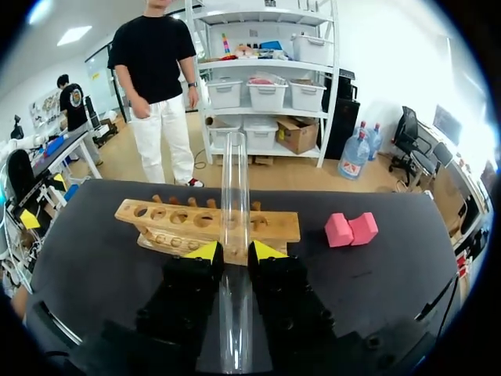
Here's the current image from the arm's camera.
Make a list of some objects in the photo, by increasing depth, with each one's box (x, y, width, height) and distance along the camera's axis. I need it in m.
1. pink block: [348, 213, 30, 33], 0.205 m
2. pink block: [325, 213, 29, 35], 0.206 m
3. white metal shelf: [198, 59, 135, 15], 1.013 m
4. white plastic storage bin: [247, 83, 41, 30], 1.100 m
5. white plastic storage bin: [290, 81, 36, 31], 1.112 m
6. white plastic storage bin: [207, 78, 36, 31], 1.181 m
7. large blue water bottle: [338, 131, 32, 49], 1.216 m
8. white metal shelf: [205, 96, 124, 23], 1.257 m
9. black speaker: [317, 98, 43, 62], 1.259 m
10. cardboard box: [276, 117, 43, 37], 1.325 m
11. white plastic storage bin: [243, 116, 36, 37], 1.396 m
12. large blue water bottle: [369, 123, 13, 38], 1.412 m
13. white plastic storage bin: [207, 115, 36, 34], 1.489 m
14. white metal shelf: [211, 143, 109, 15], 1.525 m

